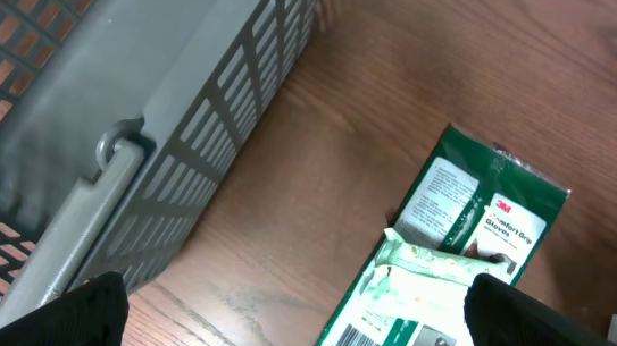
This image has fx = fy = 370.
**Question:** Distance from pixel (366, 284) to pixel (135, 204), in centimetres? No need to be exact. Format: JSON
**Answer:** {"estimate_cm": 26}

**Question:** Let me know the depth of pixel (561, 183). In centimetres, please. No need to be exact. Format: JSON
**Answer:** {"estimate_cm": 41}

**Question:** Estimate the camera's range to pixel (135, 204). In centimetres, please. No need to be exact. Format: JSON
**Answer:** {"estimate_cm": 17}

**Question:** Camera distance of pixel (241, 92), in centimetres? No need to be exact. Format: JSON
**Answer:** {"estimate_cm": 25}

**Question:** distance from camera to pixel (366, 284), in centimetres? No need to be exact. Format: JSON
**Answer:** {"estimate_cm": 37}

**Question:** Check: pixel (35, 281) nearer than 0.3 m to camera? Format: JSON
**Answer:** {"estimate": true}

